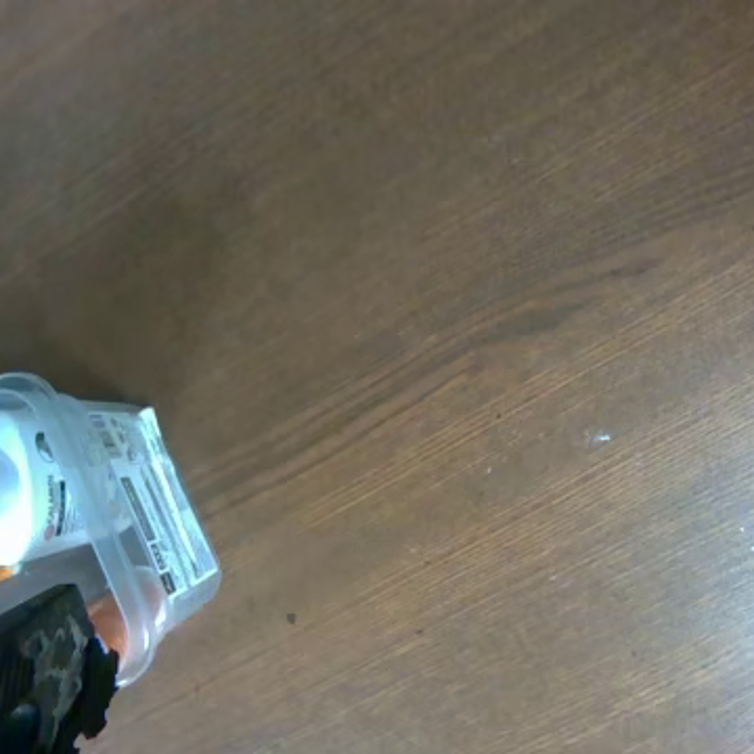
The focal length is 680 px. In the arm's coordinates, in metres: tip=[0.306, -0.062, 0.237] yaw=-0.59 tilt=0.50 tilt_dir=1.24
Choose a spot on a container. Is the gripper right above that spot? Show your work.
Container: at (143, 568)
Going straight down, the gripper lands at: (485, 473)
Gap right in the image ≈ -0.137 m
Gap up in the image ≈ -0.035 m
Image right, in the arm's axes = (cos(yaw), sin(yaw)) = (cos(-0.59), sin(-0.59)) = (0.831, -0.556)
Image up, in the arm's axes = (-sin(yaw), cos(yaw)) = (0.556, 0.831)
Move = gap right × image right + gap up × image up = -0.137 × (0.831, -0.556) + (-0.035) × (0.556, 0.831) = (-0.133, 0.047) m
Goal = tip + move = (0.306, -0.062) + (-0.133, 0.047) = (0.173, -0.015) m
Length of the move = √((-0.133)² + 0.047²) = 0.141 m
Lined up (within 0.02 m)? 0.141 ≥ 0.02, so no
